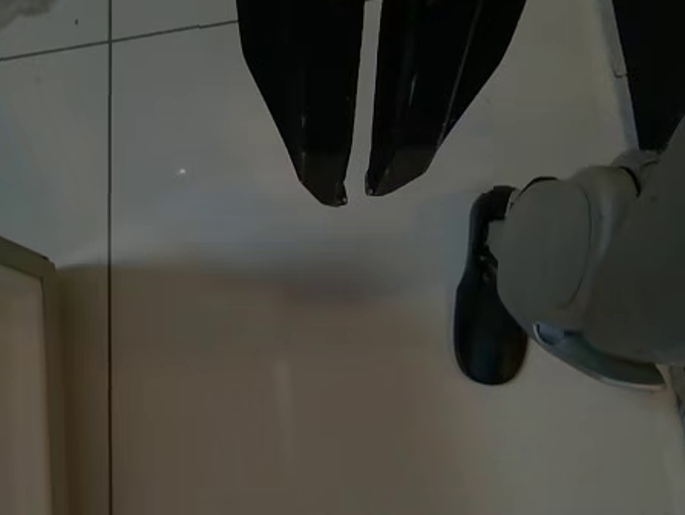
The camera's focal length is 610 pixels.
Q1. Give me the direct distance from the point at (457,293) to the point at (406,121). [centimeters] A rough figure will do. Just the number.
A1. 53

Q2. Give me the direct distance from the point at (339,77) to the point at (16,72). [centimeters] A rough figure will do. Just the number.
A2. 71

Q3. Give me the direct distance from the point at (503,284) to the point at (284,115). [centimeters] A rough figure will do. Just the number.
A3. 31

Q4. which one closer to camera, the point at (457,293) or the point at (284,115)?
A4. point at (284,115)

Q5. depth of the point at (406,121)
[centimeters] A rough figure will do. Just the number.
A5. 8

